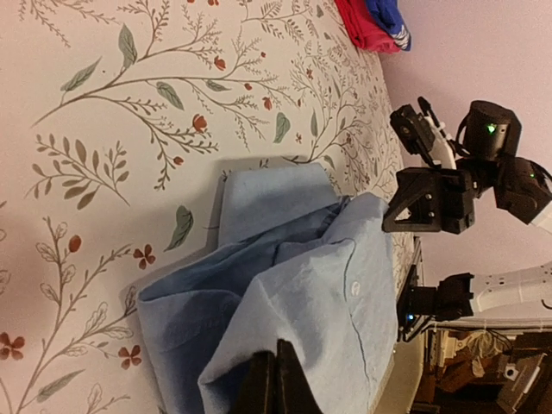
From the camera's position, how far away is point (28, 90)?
9.4cm

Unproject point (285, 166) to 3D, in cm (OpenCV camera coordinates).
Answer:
(1.0, -3.1, 24.7)

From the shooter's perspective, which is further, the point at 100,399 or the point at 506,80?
the point at 506,80

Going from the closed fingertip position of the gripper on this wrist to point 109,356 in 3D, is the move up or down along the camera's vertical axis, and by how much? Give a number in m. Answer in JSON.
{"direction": "down", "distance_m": 0.024}

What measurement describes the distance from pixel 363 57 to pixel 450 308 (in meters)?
0.499

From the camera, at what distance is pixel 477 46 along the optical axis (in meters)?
0.477

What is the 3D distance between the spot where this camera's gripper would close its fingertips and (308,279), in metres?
0.057

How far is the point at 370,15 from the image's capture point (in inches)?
15.26

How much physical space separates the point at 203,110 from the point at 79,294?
0.426 ft

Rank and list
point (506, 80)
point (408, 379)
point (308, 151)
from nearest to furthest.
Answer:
point (308, 151), point (506, 80), point (408, 379)

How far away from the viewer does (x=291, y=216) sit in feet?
0.728

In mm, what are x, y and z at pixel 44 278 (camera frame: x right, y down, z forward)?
(-100, 33, 99)

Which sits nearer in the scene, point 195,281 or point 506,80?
point 195,281

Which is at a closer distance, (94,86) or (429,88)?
(94,86)

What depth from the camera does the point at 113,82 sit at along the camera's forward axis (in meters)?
0.130

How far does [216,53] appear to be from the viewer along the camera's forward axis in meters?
0.190

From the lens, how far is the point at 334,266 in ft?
0.556

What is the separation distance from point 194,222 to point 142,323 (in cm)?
6.6

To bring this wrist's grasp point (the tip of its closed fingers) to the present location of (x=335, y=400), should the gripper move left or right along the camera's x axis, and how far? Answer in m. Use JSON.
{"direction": "right", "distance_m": 0.040}

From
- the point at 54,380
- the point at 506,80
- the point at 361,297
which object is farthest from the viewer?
the point at 506,80

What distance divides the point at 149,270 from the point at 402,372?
2.219 feet

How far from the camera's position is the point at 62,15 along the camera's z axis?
103 mm

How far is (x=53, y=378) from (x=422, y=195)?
33.6cm

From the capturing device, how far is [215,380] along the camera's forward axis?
94mm

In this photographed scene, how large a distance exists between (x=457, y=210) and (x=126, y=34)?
1.103 feet

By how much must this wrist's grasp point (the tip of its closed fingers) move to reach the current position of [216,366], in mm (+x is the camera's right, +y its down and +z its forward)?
(-21, 7, 1)

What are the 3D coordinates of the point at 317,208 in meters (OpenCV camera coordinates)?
(0.038, 0.004, 0.253)
